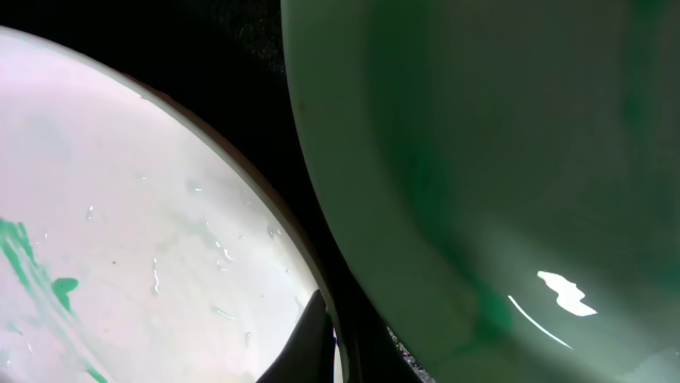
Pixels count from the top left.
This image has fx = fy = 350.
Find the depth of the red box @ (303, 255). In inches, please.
I can't tell, because I don't see any red box.
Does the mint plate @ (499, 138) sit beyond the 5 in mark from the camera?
no
